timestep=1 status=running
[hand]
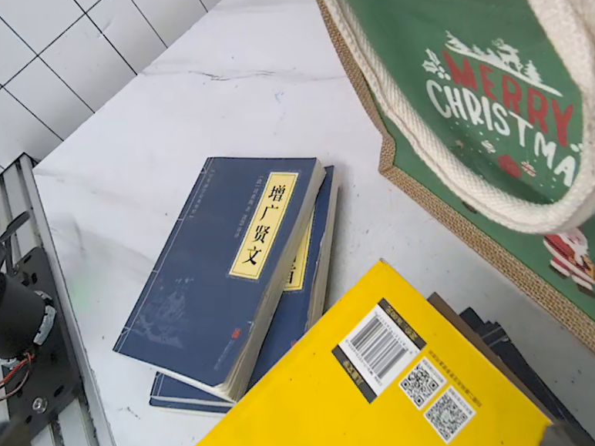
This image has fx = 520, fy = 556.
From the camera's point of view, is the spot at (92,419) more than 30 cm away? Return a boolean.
true
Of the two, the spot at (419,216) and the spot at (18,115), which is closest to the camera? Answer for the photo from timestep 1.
the spot at (419,216)
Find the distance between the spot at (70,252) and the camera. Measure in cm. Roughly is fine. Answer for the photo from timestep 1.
57 cm
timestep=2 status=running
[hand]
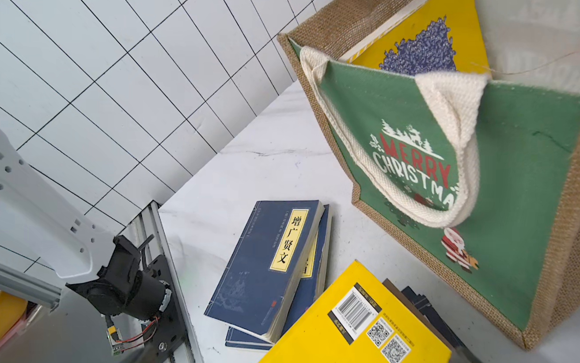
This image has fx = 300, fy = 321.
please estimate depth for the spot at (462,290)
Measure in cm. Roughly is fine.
30 cm
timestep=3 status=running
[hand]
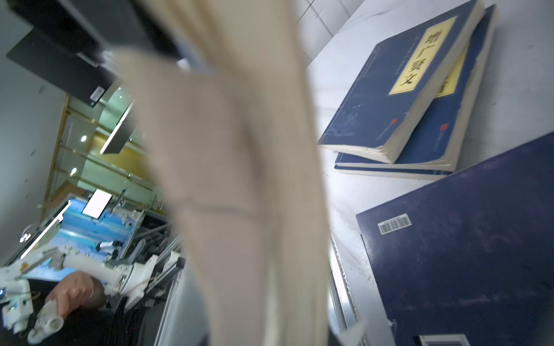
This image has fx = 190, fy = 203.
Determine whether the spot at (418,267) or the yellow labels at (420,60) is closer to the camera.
the spot at (418,267)
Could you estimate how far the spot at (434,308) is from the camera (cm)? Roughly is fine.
13 cm
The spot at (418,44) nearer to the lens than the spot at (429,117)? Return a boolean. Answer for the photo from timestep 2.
false
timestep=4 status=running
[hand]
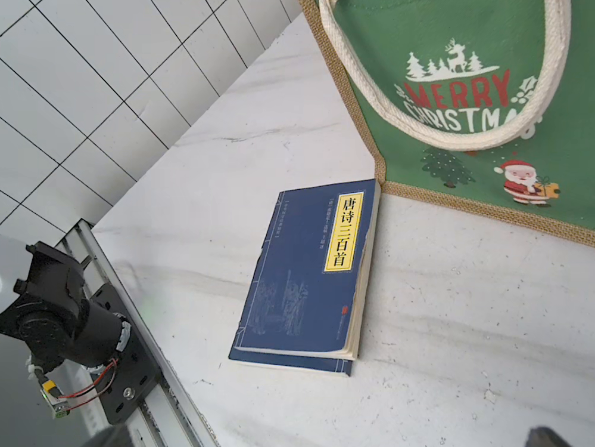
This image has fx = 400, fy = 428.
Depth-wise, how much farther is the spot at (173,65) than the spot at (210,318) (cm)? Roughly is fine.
26 cm
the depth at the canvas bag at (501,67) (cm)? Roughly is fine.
24 cm
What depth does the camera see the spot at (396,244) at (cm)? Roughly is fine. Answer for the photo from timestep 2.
37 cm
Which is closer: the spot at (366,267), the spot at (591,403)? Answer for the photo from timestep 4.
the spot at (591,403)
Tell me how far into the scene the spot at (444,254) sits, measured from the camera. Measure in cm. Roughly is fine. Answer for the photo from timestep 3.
14 cm
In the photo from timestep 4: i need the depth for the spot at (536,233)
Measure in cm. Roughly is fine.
35 cm
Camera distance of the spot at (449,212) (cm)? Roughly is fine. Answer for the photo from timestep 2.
20 cm
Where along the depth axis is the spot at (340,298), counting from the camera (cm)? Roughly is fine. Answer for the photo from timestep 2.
27 cm
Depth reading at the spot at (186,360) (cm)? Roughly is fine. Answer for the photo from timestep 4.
46 cm
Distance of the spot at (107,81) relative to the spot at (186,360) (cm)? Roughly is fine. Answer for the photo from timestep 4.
47 cm
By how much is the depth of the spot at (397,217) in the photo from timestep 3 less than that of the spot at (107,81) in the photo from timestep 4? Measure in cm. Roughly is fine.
52 cm
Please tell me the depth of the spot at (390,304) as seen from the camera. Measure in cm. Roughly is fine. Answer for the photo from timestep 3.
15 cm
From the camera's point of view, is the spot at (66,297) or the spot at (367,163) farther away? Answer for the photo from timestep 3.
the spot at (66,297)
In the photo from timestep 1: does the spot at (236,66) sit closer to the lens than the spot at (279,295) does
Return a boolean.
false
